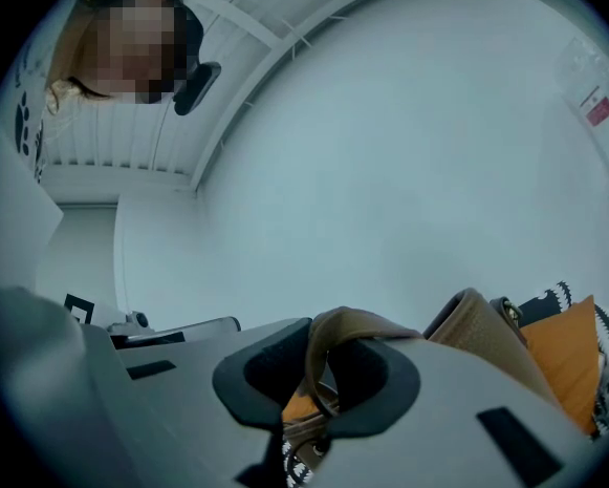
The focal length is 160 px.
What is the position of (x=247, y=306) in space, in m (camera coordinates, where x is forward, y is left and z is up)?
(1.381, 0.521, -0.574)

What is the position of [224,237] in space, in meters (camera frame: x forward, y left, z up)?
(1.593, 0.836, 0.062)

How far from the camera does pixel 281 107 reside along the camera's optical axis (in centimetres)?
102.6

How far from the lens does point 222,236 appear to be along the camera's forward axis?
63.98 inches

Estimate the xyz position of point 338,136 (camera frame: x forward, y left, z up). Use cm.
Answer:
(75.2, -17.5, 58.3)

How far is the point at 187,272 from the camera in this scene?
5.508ft

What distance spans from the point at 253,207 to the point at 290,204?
0.424 m

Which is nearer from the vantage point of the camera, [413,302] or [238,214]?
[413,302]

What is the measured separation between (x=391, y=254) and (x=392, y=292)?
0.168 metres

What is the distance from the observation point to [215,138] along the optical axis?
147.6 centimetres

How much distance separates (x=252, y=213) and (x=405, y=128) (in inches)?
45.87

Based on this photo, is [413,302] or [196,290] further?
[196,290]

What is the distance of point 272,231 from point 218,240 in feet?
3.115

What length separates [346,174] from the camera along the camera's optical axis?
0.740 metres

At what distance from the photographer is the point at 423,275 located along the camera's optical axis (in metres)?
0.537

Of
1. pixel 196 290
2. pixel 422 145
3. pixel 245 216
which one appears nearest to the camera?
pixel 422 145

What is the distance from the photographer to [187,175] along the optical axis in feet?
6.490

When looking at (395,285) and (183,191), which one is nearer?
(395,285)

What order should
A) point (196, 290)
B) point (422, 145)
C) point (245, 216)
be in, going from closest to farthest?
point (422, 145), point (245, 216), point (196, 290)

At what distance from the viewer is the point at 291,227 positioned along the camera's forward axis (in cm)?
98.7

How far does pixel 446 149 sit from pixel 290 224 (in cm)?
89.0

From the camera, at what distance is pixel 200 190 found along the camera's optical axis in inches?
80.28

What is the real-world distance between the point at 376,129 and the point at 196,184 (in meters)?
2.346
